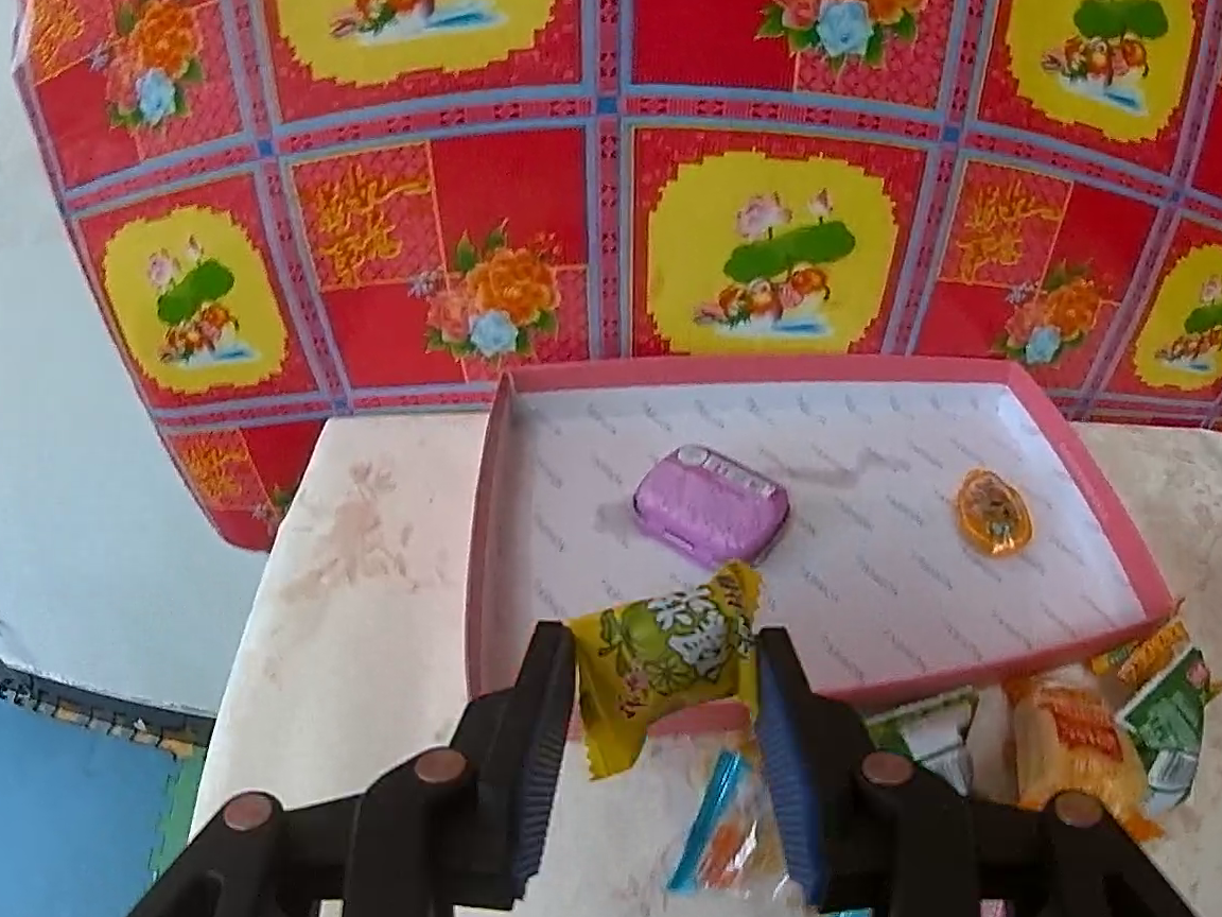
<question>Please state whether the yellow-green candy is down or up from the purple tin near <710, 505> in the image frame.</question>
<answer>down</answer>
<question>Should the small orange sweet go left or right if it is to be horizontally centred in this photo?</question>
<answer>left</answer>
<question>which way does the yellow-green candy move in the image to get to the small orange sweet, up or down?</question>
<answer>up</answer>
